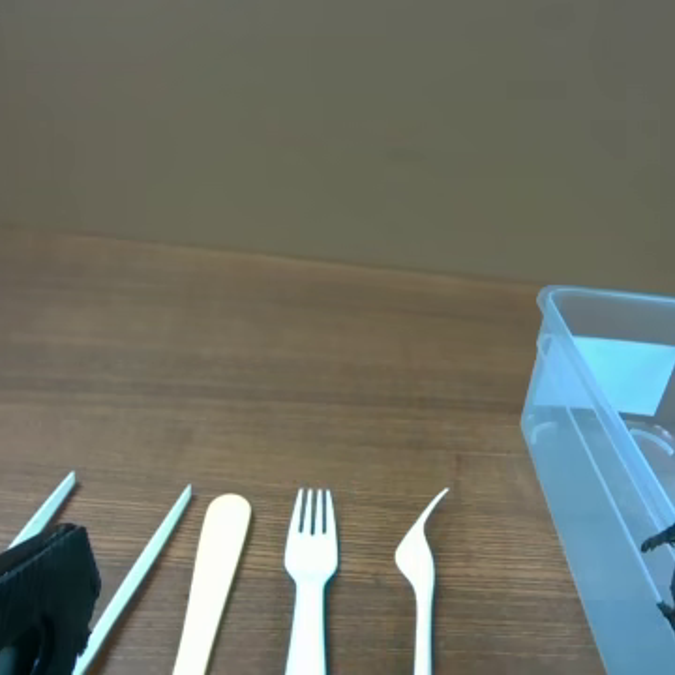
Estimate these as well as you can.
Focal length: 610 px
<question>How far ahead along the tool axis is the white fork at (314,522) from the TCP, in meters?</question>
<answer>0.175 m</answer>
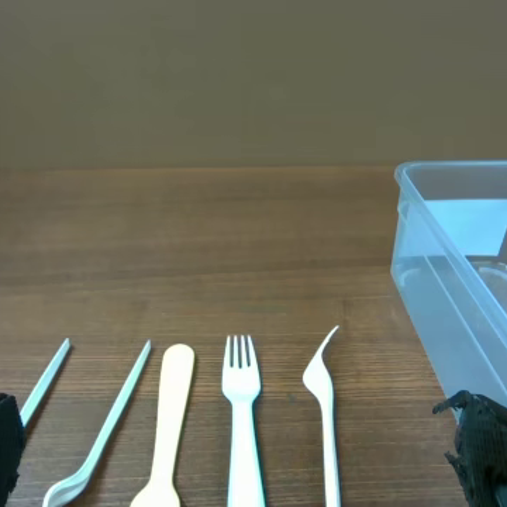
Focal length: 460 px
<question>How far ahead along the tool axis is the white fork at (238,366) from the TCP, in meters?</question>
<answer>0.184 m</answer>
